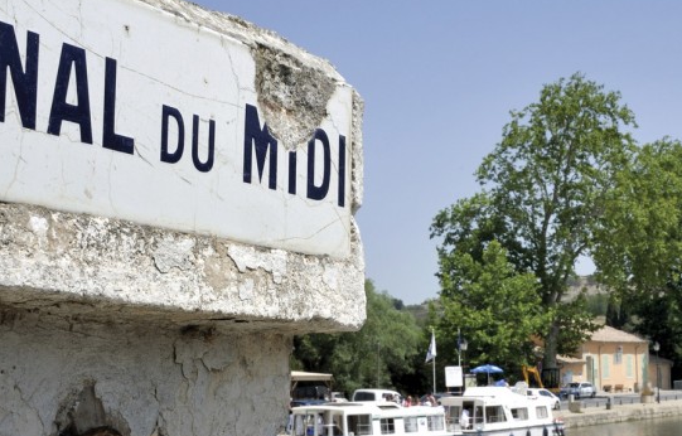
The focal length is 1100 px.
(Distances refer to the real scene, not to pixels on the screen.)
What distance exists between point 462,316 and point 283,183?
42705 millimetres

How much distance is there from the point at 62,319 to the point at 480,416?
35423mm

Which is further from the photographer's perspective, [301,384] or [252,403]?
[301,384]

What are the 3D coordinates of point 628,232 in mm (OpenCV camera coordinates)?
(13009, 653, 49109)

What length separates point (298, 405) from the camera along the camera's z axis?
33.5 metres

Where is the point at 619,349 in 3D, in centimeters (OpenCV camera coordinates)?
(1741, 823, 6767)

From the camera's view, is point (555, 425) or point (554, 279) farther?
point (554, 279)

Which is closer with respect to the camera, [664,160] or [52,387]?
[52,387]

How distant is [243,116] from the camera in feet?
9.57

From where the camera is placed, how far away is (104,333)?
2.69 m

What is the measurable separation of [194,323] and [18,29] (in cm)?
88

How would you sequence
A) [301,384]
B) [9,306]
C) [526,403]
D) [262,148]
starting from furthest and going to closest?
[301,384] → [526,403] → [262,148] → [9,306]

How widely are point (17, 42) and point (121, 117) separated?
1.01ft

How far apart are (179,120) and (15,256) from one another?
0.61m

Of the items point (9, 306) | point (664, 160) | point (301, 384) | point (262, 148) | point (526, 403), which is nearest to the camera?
point (9, 306)

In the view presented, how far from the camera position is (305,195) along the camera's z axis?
3.07m

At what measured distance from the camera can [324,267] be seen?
10.1 feet

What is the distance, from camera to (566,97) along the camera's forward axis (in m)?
50.0

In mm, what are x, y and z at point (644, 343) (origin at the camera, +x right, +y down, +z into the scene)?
(19481, 8041, 69379)

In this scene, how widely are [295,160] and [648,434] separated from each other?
1592 inches

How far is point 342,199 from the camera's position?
3.19 metres

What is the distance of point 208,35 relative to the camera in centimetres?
286

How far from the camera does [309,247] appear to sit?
3043 millimetres
